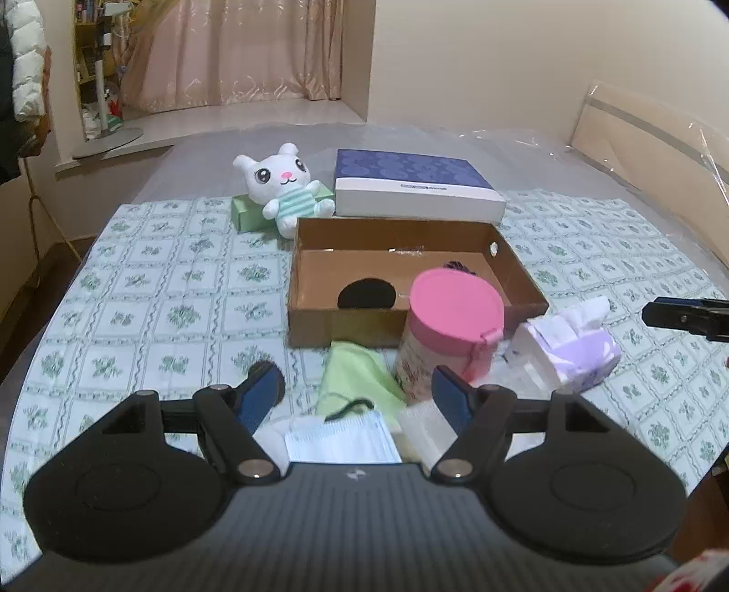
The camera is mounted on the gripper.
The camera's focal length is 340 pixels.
Length of the straight line joining pixel (104, 366) and pixel (403, 188) (metres)? Just the number.
0.604
I need to know which is nearer the camera, pixel (403, 188) or pixel (72, 210).
pixel (403, 188)
What distance separates pixel (104, 366) from the camera (metres)? Just the number.
0.341
Tell me if pixel (397, 27) is nearer to the camera than 0.5 metres. (Y/N)
N.
State how much farther from the camera pixel (291, 36) is than pixel (507, 36). Give it in metres. Just the number.
0.447
How far is pixel (597, 185) from where the picture was taken (metres)? Just the number.
1.067
how far is it pixel (291, 36) to pixel (597, 185)
Give it in metres. Just the number.
1.803
